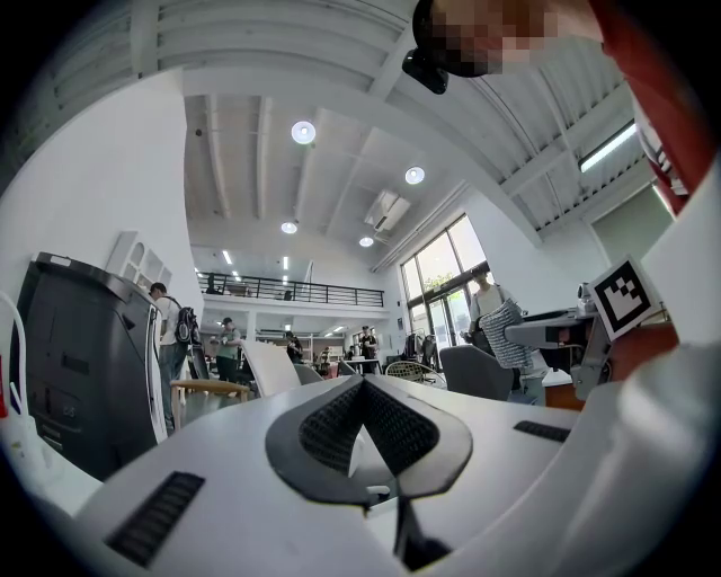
(1) Determine the distance from point [347, 340] to point [459, 379].
[a] 1.4 meters
[b] 3.0 meters
[c] 13.9 meters
[d] 6.5 meters
Solution: d
(2) quick q: point [512, 241] under 6 meters from the cam?
[a] Yes
[b] No
Solution: a
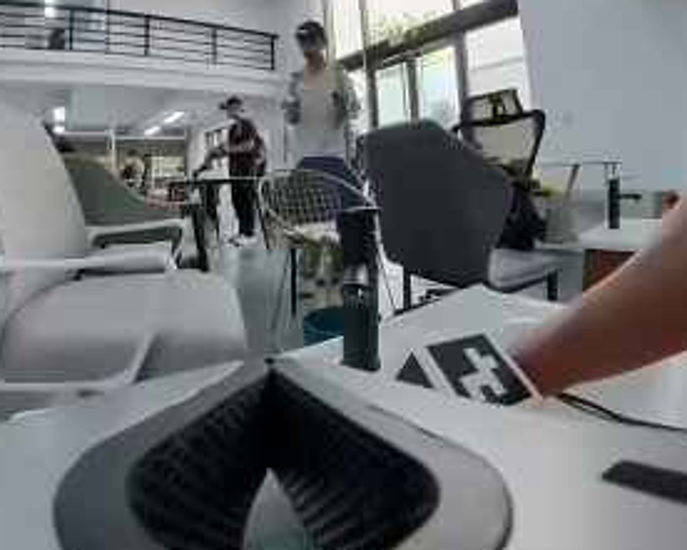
(3) Determine the distance from point [48, 265] to point [431, 43].
[a] 2.5 meters
[b] 9.6 meters
[c] 4.9 meters
[d] 18.8 meters
Solution: c
(4) quick q: point [217, 31] under 9 meters from the cam?
[a] Yes
[b] No
Solution: a
